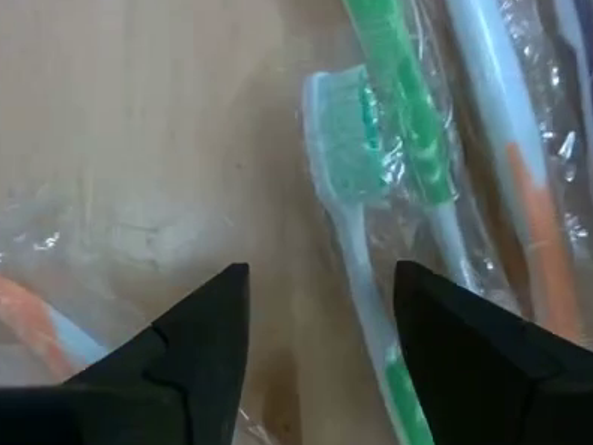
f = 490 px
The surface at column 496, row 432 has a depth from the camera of 6.8 cm.
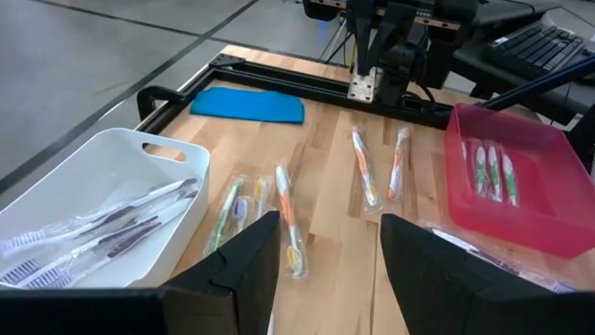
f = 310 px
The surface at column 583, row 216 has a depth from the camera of 42.3 cm.
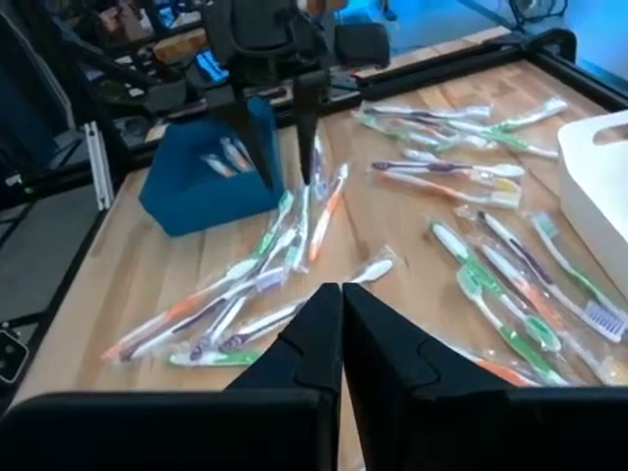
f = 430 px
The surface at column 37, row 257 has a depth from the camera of 247.4 cm.
